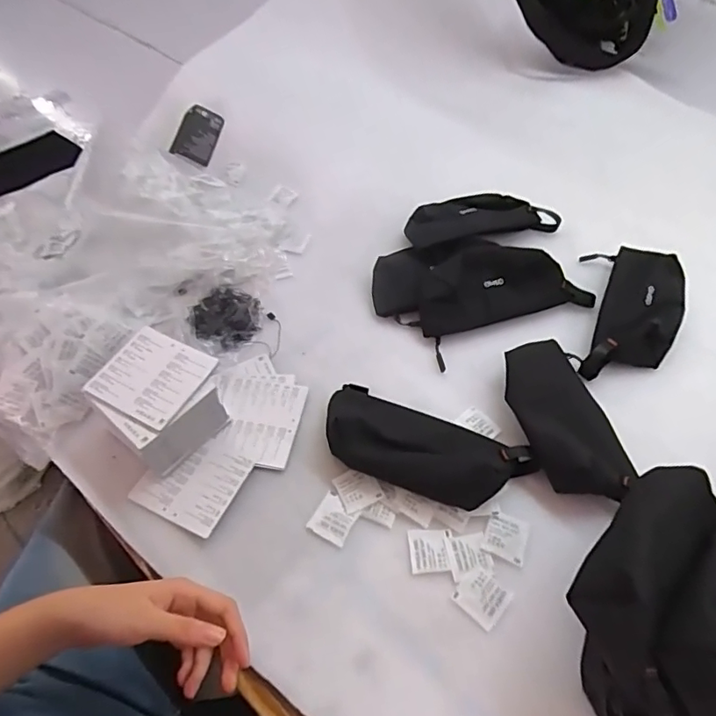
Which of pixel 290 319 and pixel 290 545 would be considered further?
pixel 290 319

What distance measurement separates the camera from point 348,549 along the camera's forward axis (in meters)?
0.484

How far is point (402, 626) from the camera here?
0.447 metres

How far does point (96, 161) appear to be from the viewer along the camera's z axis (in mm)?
772

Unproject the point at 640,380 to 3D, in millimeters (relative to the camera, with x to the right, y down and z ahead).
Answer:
(323, 26, 597)

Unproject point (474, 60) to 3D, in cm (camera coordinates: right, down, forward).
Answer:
(25.0, -63.8, 111.9)

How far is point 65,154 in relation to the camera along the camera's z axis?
0.822 metres

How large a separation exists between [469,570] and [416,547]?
0.051 m

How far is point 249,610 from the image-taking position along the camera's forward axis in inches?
17.85

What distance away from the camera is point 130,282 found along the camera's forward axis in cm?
65.1

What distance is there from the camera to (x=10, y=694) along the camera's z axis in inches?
16.77

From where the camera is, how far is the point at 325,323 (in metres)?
0.652

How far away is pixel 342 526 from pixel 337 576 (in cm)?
4.3

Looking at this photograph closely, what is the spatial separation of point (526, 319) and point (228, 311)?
0.362m

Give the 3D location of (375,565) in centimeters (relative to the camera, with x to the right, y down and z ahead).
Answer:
(1.6, 18.9, 47.5)

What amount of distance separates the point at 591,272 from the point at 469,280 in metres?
0.193

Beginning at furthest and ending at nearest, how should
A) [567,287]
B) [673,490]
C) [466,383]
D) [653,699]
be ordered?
[567,287] > [466,383] > [673,490] > [653,699]

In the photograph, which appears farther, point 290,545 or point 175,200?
point 175,200

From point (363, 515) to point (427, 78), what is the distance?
103.0 centimetres

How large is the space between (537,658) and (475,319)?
1.193 feet

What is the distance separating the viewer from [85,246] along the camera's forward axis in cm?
69.6

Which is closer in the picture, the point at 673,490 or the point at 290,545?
the point at 673,490

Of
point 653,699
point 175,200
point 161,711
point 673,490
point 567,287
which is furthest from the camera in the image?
point 175,200
